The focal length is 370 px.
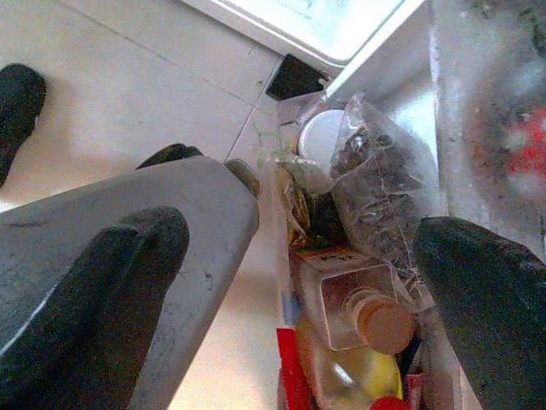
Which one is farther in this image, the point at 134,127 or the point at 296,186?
the point at 134,127

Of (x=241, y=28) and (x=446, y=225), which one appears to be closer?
(x=446, y=225)

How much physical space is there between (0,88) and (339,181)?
52.0cm

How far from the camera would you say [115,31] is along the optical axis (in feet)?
1.83

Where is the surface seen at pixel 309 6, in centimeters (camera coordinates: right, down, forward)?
(4.7, -25.9, 47.2)

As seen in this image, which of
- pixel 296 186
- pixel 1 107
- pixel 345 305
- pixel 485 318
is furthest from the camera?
pixel 1 107

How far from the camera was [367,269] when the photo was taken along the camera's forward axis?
0.28 m

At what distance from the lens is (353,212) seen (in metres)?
0.32

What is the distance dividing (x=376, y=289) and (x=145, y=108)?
460 millimetres

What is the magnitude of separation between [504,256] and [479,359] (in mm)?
23

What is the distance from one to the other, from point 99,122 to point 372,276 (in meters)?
0.49

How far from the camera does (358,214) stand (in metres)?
0.32

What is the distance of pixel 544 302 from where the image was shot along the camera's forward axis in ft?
0.21

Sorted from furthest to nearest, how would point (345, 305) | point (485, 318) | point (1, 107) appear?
point (1, 107), point (345, 305), point (485, 318)

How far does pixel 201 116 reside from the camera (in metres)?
0.58

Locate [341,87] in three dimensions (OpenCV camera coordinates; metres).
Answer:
(0.075, -0.129, 0.397)

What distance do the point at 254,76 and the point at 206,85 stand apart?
0.258 ft

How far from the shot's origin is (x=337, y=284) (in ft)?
0.93

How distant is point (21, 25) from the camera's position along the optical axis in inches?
21.49

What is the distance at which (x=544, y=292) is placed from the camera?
6.5 cm

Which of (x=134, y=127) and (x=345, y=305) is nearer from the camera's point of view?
(x=345, y=305)

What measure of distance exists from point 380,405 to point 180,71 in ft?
1.69

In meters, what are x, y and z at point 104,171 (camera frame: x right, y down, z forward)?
(-0.266, -0.053, 0.574)
